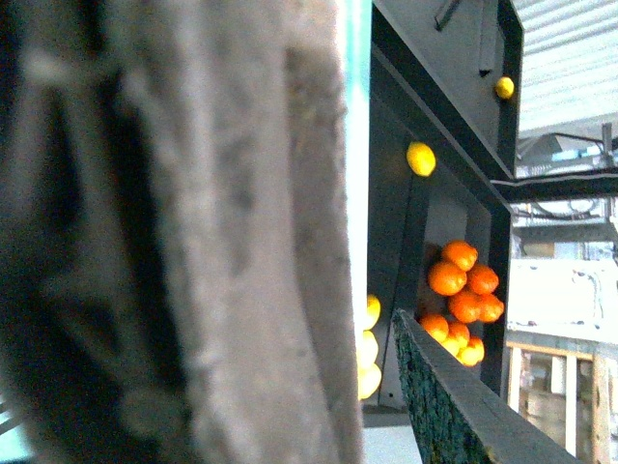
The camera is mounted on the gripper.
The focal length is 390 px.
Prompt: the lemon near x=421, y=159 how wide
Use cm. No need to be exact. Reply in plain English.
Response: I'd say 7 centimeters.

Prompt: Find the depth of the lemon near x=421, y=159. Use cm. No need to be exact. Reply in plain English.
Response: Roughly 91 centimeters.

